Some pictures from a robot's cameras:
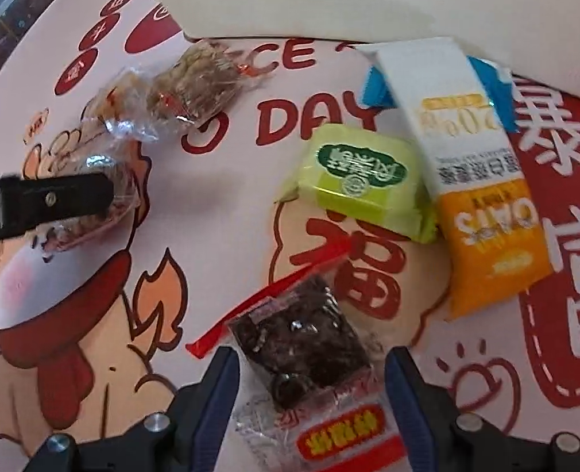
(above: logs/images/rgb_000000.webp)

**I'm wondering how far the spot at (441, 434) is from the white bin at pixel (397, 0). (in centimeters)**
19.0

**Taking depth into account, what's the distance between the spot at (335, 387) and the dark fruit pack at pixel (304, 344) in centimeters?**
1.9

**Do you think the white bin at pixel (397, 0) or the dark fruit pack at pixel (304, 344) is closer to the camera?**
dark fruit pack

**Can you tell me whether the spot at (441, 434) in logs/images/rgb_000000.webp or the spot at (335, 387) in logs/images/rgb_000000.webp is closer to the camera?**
spot at (441, 434) in logs/images/rgb_000000.webp

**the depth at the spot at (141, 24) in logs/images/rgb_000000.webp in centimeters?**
27.8

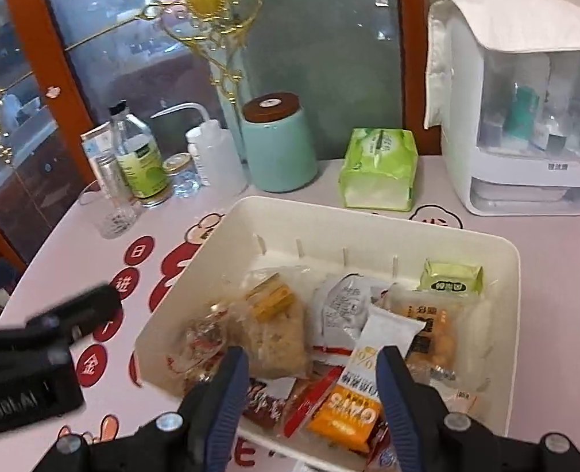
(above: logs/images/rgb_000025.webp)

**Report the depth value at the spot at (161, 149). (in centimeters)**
64.2

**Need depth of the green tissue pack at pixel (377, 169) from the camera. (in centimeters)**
45.5

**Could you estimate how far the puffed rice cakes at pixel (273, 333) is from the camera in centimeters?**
31.7

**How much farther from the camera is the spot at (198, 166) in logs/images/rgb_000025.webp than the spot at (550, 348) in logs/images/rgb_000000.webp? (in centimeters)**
48.0

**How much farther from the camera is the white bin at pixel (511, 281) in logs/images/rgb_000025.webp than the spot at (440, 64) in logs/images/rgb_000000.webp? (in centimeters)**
15.1

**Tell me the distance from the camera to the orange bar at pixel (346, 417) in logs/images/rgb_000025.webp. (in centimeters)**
24.6

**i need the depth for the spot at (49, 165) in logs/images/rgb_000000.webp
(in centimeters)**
23.1

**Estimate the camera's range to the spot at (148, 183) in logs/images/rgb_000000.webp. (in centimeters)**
19.2

